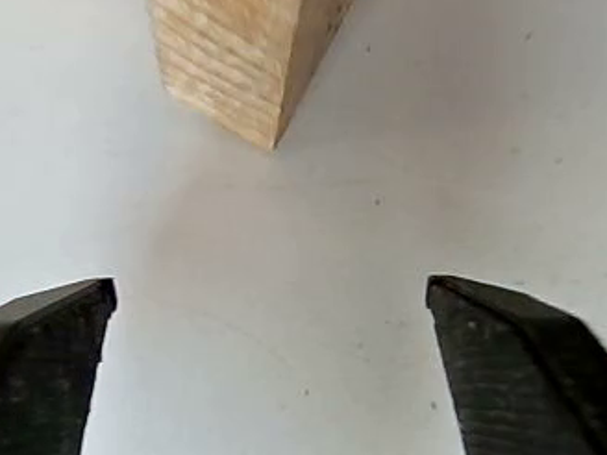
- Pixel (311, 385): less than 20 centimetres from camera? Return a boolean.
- true
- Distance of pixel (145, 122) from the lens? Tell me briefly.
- Roughly 13.1 centimetres.
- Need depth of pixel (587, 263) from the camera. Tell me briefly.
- Estimated at 12.3 centimetres.
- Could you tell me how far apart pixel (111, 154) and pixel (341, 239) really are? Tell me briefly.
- 5.6 centimetres
